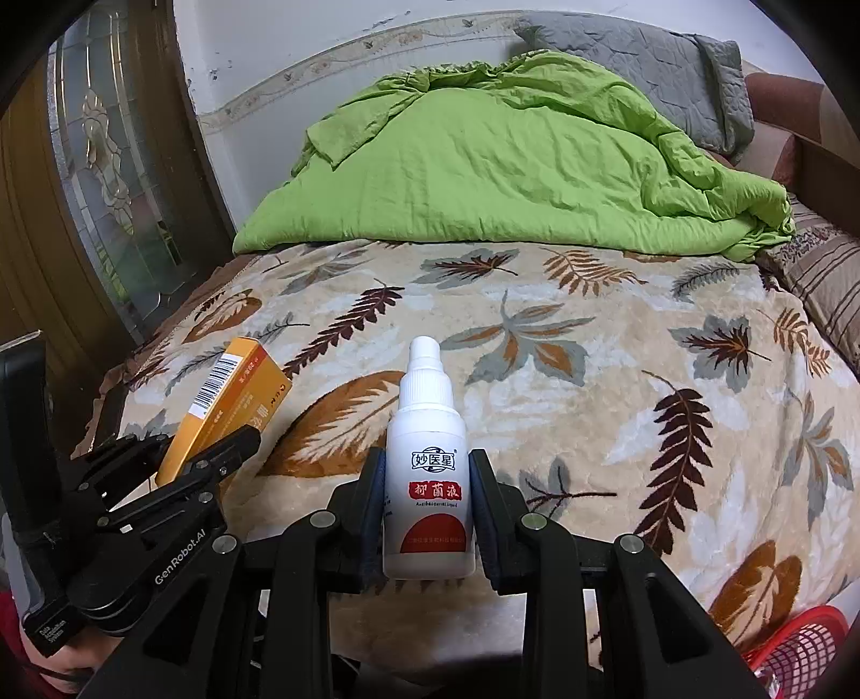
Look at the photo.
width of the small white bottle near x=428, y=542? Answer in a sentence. A gripper closing on the small white bottle near x=428, y=542 needs an opening of about 2.8 cm.
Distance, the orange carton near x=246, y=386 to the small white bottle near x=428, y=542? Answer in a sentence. Between the orange carton near x=246, y=386 and the small white bottle near x=428, y=542, the distance is 13.5 cm.
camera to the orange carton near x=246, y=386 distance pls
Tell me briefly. The orange carton near x=246, y=386 sits 16.8 cm from the camera.
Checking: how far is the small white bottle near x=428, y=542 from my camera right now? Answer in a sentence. In this image, the depth of the small white bottle near x=428, y=542 is roughly 9.1 cm.
